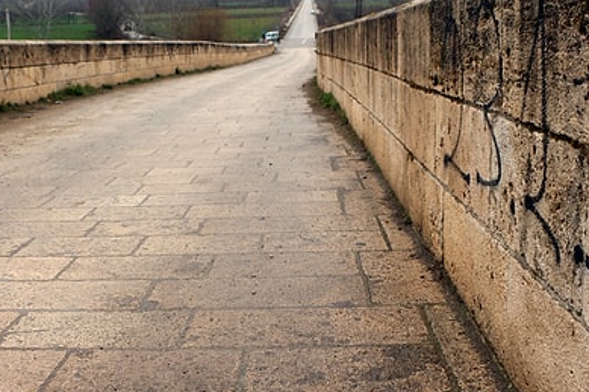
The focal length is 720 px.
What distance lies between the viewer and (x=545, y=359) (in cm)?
224

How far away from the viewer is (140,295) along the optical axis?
3.54m

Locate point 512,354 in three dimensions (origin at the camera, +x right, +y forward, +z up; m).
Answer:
(0.77, 2.59, -0.56)

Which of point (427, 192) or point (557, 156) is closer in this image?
point (557, 156)

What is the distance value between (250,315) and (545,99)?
5.50 feet

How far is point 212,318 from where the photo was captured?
325 centimetres

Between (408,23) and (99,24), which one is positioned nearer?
(408,23)

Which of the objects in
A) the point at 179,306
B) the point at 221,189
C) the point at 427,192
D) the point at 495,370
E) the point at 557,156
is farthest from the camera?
the point at 221,189

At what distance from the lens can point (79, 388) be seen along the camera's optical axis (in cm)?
264

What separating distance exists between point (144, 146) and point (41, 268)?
4.55 metres

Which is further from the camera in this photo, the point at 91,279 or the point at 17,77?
the point at 17,77

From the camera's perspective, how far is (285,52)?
59.2 m

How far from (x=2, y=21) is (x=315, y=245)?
203 ft

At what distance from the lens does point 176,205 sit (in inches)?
213

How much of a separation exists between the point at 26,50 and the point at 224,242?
906cm

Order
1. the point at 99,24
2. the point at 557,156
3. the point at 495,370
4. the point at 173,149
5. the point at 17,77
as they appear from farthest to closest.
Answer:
the point at 99,24
the point at 17,77
the point at 173,149
the point at 495,370
the point at 557,156

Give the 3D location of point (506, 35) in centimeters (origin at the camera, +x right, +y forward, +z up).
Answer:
(78, 262, 59)

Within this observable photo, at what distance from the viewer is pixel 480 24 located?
2.99 m

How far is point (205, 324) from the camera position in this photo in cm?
319

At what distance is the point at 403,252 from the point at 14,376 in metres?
2.24

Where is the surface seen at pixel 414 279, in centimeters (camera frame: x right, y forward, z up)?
(61, 372, -43)

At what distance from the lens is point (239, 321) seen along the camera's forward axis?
322 cm

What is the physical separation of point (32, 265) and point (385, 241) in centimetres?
204
